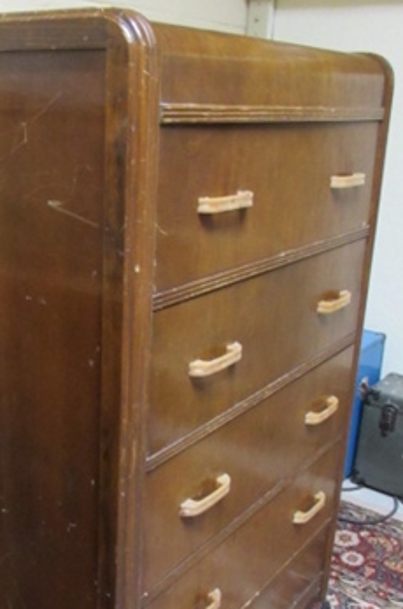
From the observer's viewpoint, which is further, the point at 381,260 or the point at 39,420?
the point at 381,260

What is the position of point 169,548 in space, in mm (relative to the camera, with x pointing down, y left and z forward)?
(351, 46, 1044)

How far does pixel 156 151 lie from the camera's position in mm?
839

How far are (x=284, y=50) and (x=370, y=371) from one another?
53.3 inches

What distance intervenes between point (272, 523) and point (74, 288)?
2.31 ft

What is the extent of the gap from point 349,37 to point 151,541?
1797mm

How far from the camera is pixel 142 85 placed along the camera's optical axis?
794 mm

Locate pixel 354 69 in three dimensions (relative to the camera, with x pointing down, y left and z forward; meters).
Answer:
(-0.39, -0.26, 1.31)

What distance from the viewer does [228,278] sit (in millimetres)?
1043

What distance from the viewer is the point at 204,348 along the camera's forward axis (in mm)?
1029

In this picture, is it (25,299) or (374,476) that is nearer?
(25,299)

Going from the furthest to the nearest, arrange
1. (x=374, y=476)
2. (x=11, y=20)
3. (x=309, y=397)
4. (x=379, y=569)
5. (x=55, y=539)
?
(x=374, y=476) > (x=379, y=569) > (x=309, y=397) > (x=55, y=539) > (x=11, y=20)

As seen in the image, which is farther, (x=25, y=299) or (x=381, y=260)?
(x=381, y=260)

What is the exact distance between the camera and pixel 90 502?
3.14 feet

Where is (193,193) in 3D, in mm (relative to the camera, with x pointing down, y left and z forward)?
(-136, 11, 934)

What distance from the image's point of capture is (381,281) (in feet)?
7.73

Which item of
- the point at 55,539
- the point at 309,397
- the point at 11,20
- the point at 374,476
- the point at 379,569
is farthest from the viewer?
the point at 374,476

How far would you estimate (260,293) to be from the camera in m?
1.15

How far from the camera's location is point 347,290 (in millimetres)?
1489

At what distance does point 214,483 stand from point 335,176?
563 mm

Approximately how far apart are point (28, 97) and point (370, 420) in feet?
5.30

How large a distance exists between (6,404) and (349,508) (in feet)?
4.59

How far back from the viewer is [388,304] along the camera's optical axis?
7.71 ft
